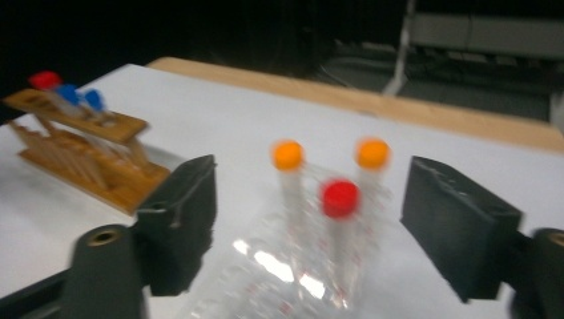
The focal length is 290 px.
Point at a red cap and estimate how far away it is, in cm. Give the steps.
Pixel: (339, 190)
Endpoints: (340, 180), (340, 218)
Apparent span = 218 - 180 = 38 px
Physical span ≈ 2.0 cm
Distance from the camera = focal length · physical span / apparent span = 290 · 2.0 / 38 = 15.3 cm
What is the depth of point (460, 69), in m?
1.773
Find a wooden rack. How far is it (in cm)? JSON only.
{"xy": [67, 156], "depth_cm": 33.4}
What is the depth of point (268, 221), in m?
0.297
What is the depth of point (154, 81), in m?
0.582
